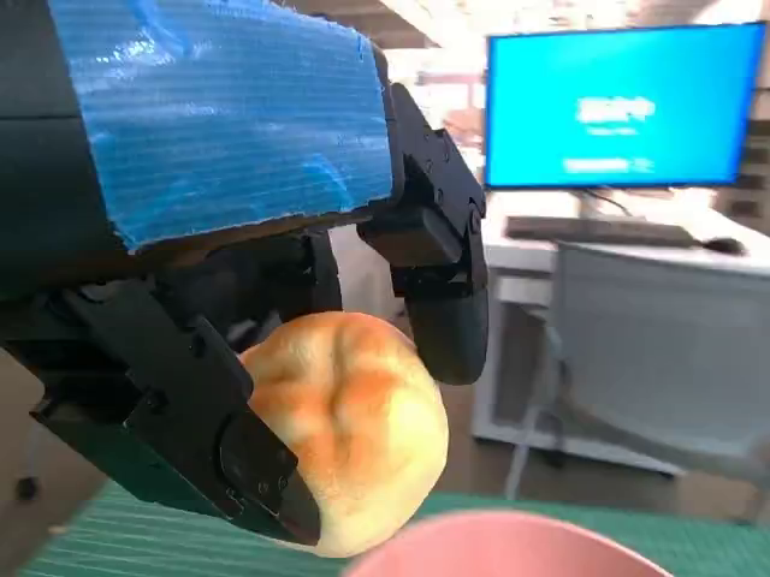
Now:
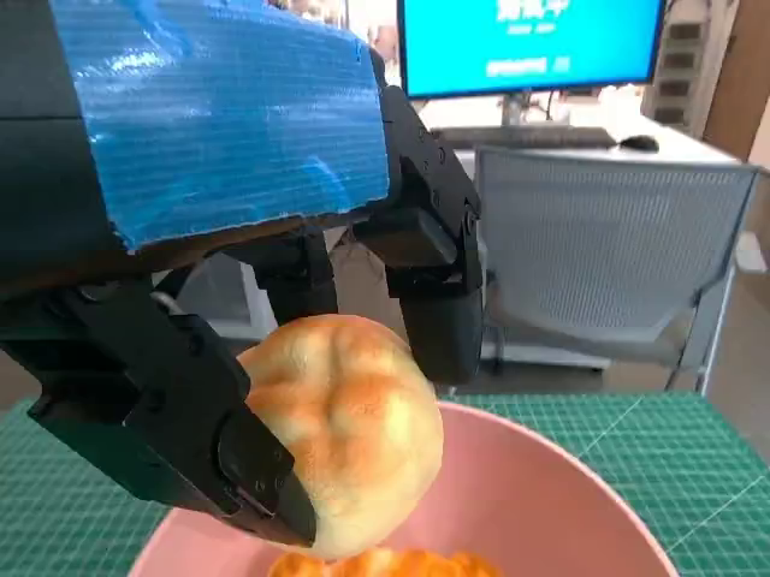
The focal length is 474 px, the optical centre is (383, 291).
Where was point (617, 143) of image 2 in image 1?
[701, 244]
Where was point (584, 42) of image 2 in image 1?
[665, 146]
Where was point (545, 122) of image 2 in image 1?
[622, 216]
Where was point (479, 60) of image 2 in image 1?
[559, 157]
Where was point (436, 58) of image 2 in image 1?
[517, 153]
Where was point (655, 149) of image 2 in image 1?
[742, 253]
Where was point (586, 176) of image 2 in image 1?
[667, 277]
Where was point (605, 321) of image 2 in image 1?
[683, 427]
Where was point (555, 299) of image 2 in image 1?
[627, 398]
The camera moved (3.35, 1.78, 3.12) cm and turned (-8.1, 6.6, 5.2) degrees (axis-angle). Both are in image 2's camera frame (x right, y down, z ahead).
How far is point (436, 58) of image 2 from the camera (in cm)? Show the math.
Same point in image 1: (517, 153)
Lens distortion: small
Corrected for the turn = (517, 153) rotated by (8.1, -6.6, -5.2) degrees = (449, 71)
Shift in x = 449 - 436 = 13 px
Pixels from centre = 449 - 383 = 66 px
Depth = (focal length · move right - pixels from centre · move ahead) / shift = (474 · 3.35 - 66 · 3.12) / 13 = (1587.9 - 205.92) / 13 = 1381.98 / 13 = 106.3 cm
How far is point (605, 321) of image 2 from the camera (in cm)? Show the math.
Same point in image 1: (683, 427)
Lens distortion: small
Corrected for the turn = (683, 427) rotated by (8.1, -6.6, -5.2) degrees = (612, 328)
Shift in x = 612 - 605 = 7 px, too small to triangulate
Depth by eye ≈ 97.6 cm
